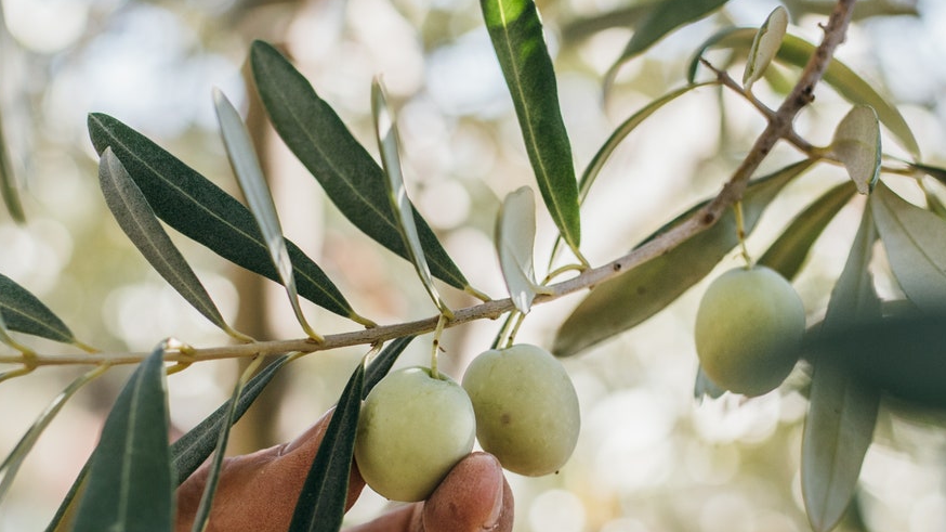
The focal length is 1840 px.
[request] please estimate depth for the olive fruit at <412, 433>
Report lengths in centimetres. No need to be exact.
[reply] Looks like 34 centimetres.
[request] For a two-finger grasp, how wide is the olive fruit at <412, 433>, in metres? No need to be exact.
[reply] 0.02 metres or so.
